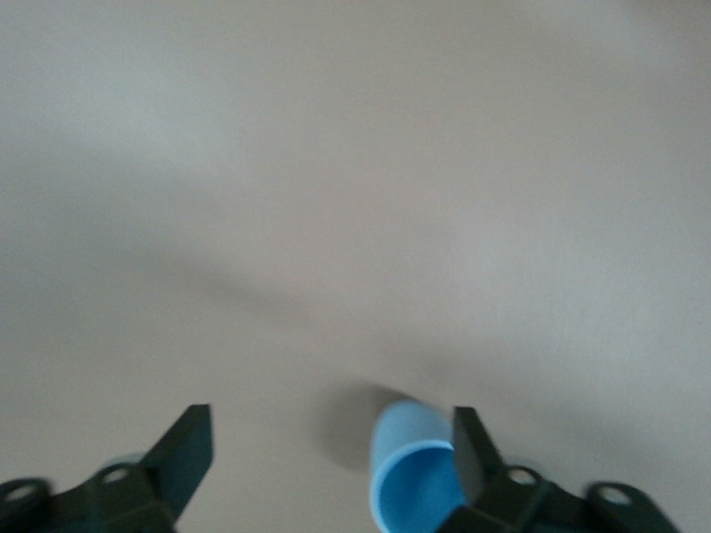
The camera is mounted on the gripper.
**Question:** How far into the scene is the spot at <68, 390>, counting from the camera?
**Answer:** About 352 millimetres

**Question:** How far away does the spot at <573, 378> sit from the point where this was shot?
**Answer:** About 368 millimetres

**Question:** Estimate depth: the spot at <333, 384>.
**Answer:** About 360 millimetres

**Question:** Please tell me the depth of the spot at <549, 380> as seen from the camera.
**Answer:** About 367 millimetres

